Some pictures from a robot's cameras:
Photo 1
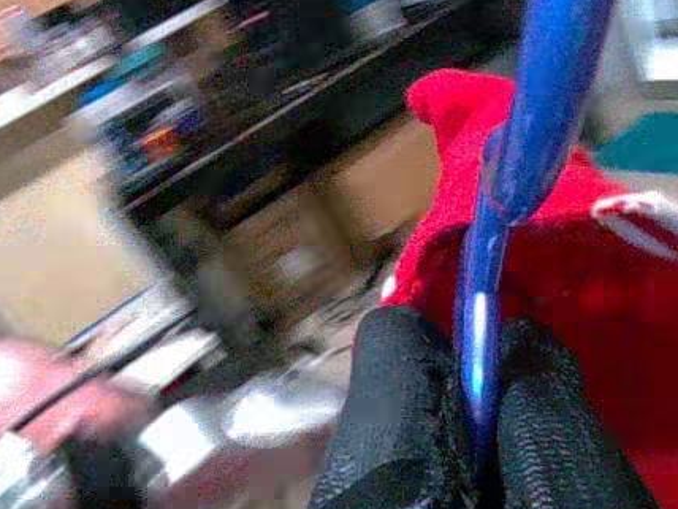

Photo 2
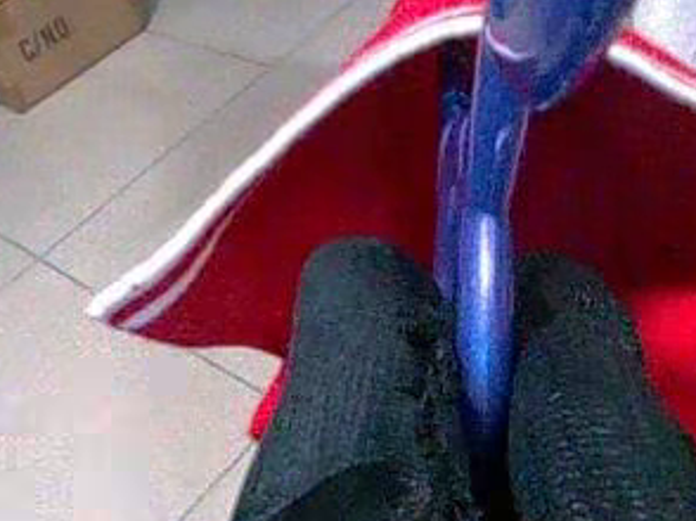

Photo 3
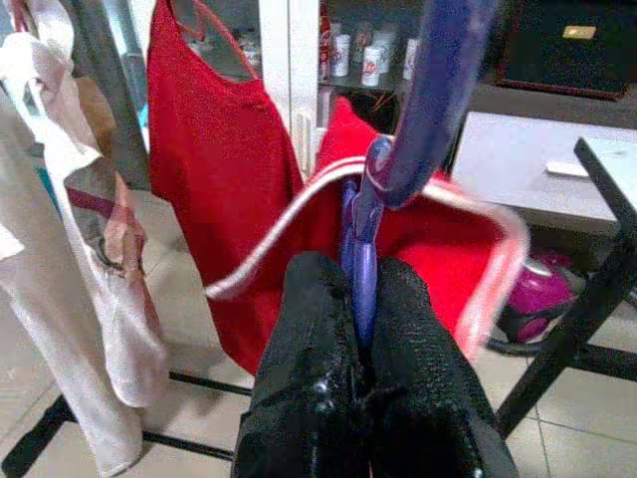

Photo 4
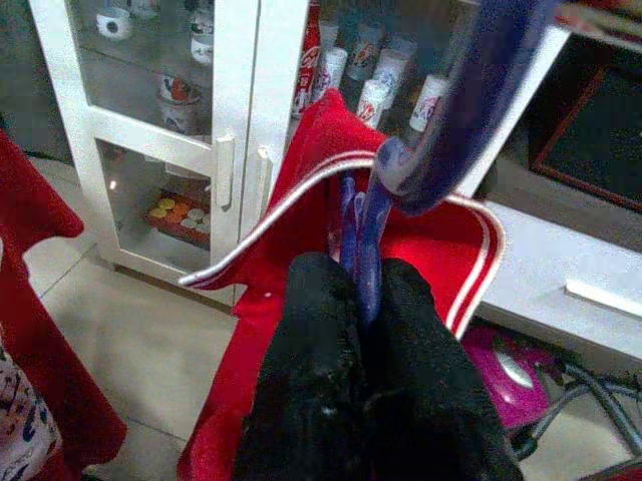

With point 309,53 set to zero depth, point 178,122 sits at 113 mm.
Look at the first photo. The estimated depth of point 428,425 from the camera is 65 mm.
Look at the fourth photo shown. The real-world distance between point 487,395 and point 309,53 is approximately 684 mm.
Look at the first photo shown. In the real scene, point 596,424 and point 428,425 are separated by 19 mm, point to point.
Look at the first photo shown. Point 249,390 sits 384 mm from the camera.
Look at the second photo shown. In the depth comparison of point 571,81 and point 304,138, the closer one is point 571,81.
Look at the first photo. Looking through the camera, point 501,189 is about 70 mm away.
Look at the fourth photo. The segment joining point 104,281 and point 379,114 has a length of 824 mm.
